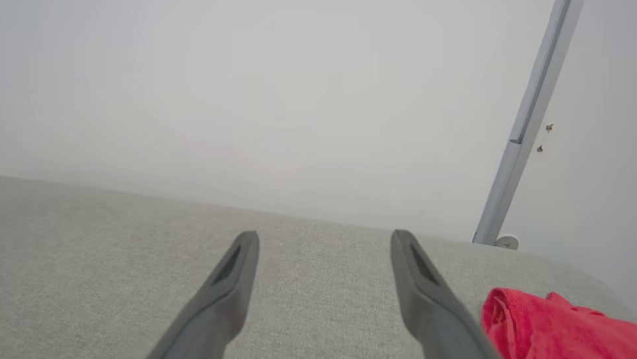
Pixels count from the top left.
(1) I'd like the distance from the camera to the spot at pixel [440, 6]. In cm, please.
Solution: 45.8 cm
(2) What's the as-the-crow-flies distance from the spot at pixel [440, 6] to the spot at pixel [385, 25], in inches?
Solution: 3.1 in
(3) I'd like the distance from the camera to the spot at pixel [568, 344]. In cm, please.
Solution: 23.5 cm
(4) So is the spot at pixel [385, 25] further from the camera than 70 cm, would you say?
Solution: no
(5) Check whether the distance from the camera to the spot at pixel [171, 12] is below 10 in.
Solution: no
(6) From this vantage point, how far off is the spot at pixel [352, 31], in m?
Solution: 0.484 m
